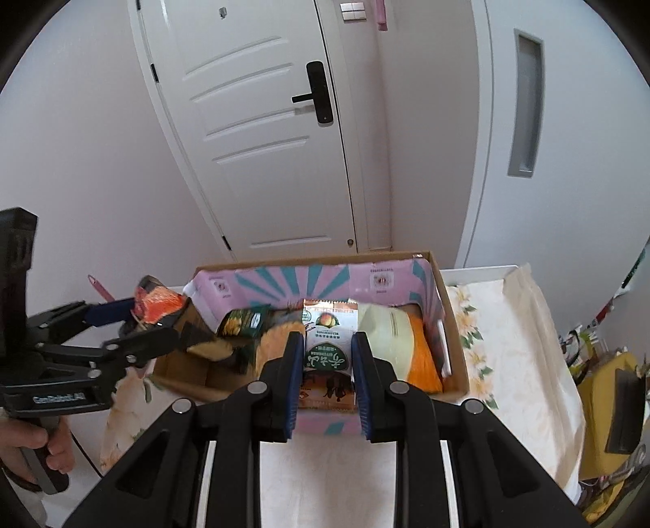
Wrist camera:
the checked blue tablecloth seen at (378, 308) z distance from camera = Can't see any checked blue tablecloth.
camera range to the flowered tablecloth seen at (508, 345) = 26.2 cm.
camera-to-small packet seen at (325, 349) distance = 11.4 cm.
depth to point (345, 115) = 83.7 cm.
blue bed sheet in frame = 0.
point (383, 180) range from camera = 105.6 cm.
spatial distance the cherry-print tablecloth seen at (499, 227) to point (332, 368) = Not in the image.
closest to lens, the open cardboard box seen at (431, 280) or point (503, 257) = The open cardboard box seen at (431, 280).
